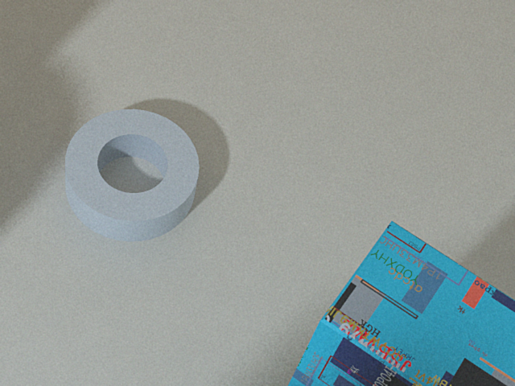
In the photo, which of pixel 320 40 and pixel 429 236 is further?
pixel 320 40

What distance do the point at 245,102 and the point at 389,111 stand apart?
0.248 ft

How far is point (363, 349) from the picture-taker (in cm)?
26.6

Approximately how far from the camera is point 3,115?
49.0 centimetres

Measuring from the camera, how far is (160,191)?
45.9 cm

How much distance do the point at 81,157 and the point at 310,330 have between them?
130mm

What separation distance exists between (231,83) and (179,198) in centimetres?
8.9

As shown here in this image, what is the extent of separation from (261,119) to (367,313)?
25.3 centimetres

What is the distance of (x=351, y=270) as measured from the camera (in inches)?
18.70

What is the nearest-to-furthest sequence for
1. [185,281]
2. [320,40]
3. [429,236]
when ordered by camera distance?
[185,281], [429,236], [320,40]

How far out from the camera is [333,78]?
53.4 centimetres

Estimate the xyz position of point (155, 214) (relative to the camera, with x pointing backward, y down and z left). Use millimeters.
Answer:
(-453, 9, 45)

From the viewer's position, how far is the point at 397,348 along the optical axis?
0.267 meters

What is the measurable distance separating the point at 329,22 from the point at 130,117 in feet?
0.448

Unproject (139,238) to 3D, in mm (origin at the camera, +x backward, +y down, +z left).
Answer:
(-464, 21, 54)

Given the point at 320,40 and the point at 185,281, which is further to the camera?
the point at 320,40

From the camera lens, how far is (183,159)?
0.470m

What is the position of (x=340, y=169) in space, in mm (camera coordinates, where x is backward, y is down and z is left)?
(-504, -12, -41)

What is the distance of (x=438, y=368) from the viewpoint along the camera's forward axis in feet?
0.872

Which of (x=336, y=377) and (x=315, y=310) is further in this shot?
(x=315, y=310)

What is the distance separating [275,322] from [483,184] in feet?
0.443

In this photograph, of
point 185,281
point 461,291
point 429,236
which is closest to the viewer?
point 461,291

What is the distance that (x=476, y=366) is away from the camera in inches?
10.54
